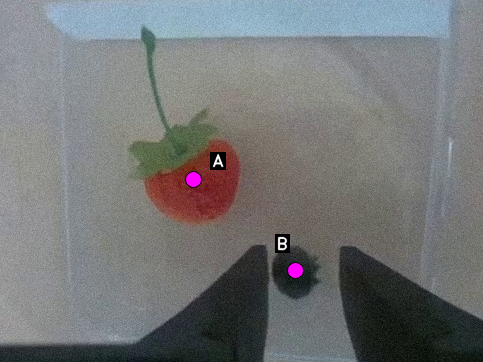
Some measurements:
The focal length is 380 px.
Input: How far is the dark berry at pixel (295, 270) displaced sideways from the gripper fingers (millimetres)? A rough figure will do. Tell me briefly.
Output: 4 millimeters left to line up with the dark berry at pixel (295, 270).
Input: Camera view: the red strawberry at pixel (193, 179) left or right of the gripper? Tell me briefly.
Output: Left, I think.
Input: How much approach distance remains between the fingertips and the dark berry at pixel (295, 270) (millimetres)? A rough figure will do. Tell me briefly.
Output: 11 millimeters in the pointing direction.
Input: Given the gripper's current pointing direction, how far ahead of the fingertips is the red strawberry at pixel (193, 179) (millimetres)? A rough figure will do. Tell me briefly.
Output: 9 millimeters ahead.
